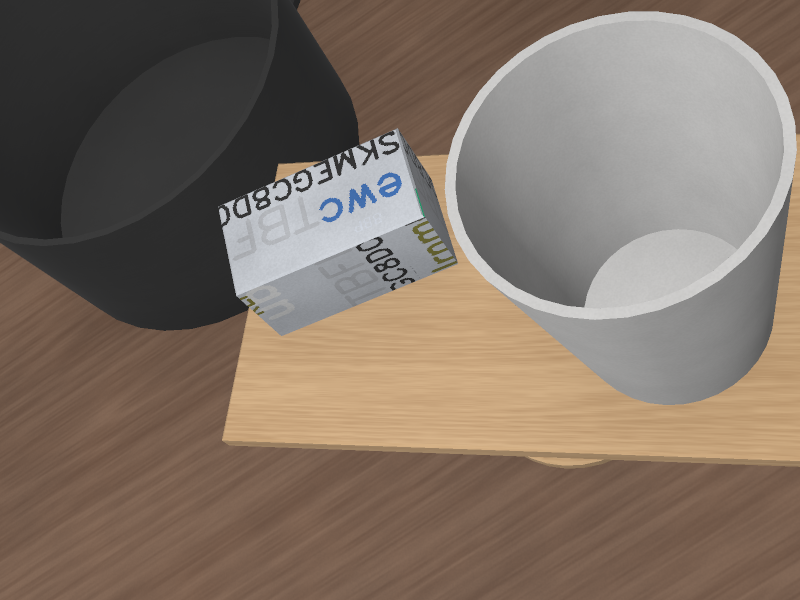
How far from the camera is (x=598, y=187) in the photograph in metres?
0.391

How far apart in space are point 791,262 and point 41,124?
0.382 metres

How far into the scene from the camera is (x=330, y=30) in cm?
61.8

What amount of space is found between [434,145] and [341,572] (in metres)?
0.198

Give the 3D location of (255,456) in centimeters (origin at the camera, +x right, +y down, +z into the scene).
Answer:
(-6.2, 6.8, 53.3)

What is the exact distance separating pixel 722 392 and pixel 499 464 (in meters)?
0.126

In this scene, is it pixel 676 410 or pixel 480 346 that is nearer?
pixel 676 410

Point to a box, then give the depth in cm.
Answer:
[336, 234], 41.8 cm

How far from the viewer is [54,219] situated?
2.027ft

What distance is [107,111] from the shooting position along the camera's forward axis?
644 mm

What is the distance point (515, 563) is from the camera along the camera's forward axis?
47.3cm

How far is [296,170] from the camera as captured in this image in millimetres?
485

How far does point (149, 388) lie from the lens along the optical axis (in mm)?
567

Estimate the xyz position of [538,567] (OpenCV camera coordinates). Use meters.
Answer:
(0.053, 0.102, 0.469)

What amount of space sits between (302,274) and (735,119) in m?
0.155

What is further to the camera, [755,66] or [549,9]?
[549,9]

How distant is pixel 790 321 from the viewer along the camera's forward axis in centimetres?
39.0

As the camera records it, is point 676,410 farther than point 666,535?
No
